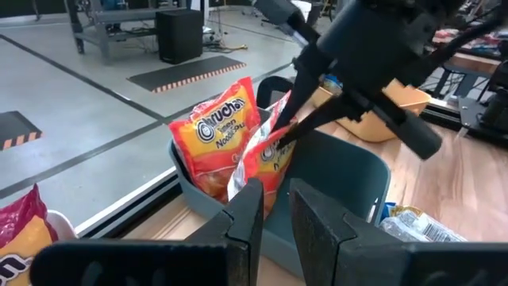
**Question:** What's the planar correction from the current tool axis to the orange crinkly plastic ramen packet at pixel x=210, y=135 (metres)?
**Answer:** 0.056 m to the left and 0.024 m down

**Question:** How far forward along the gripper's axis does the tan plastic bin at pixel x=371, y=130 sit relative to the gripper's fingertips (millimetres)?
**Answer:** 327 mm

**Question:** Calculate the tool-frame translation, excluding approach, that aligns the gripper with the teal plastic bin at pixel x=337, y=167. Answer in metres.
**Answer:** 0.085 m to the right and 0.072 m down

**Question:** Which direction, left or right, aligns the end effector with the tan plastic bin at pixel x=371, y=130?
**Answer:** right

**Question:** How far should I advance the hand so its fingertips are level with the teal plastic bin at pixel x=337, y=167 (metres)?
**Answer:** 0.179 m

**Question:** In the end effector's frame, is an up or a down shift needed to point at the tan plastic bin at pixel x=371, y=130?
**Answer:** down

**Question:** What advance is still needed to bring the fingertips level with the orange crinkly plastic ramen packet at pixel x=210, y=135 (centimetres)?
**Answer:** 15.0 cm

